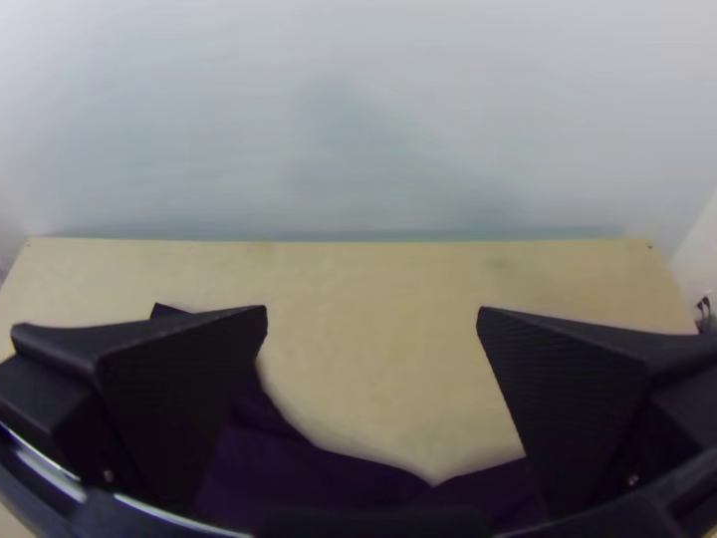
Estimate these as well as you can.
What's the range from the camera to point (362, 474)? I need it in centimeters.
25.9 centimeters
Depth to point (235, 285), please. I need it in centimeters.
40.9 centimeters
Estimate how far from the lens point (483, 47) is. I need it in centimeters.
28.3 centimeters
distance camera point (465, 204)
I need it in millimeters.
450 millimeters
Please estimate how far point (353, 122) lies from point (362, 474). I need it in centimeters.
35.9 centimeters
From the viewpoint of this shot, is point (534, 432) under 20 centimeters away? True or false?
True
